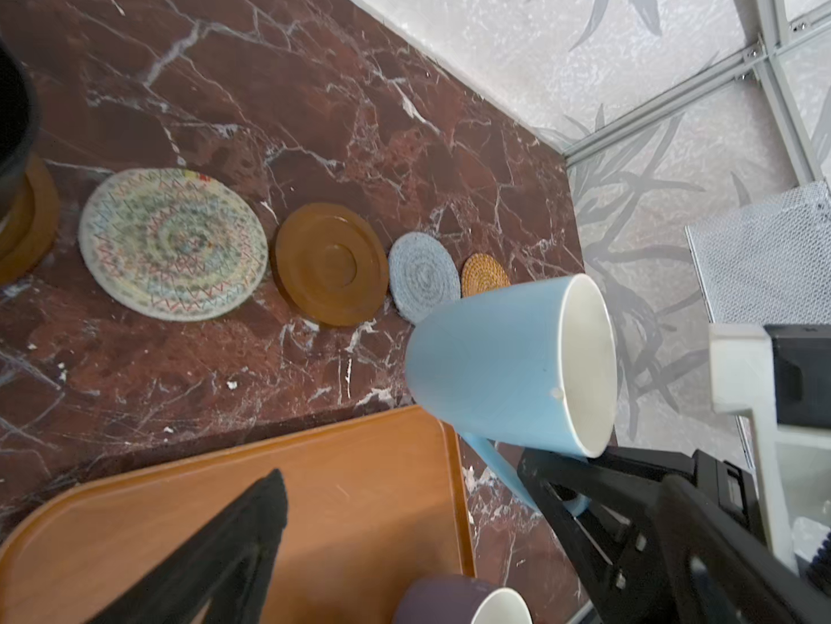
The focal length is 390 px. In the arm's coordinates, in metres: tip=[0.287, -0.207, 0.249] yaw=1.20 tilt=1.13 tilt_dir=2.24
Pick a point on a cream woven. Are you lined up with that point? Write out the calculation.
Cream woven: pixel (173, 244)
Where the gripper would land, going straight down: (188, 483)
Offset right in the image ≈ -0.045 m
Offset up in the image ≈ 0.139 m
Image right, in the arm's axes = (cos(yaw), sin(yaw)) = (cos(1.20), sin(1.20)) = (0.362, 0.932)
Image up, in the arm's axes = (-sin(yaw), cos(yaw)) = (-0.932, 0.362)
Move = offset right × image right + offset up × image up = -0.045 × (0.362, 0.932) + 0.139 × (-0.932, 0.362) = (-0.146, 0.008) m
New position = tip + move = (0.287, -0.207) + (-0.146, 0.008) = (0.141, -0.199) m
Length of the move = √((-0.146)² + 0.008²) = 0.146 m
Lined up (within 0.02 m)? 0.146 ≥ 0.02, so no
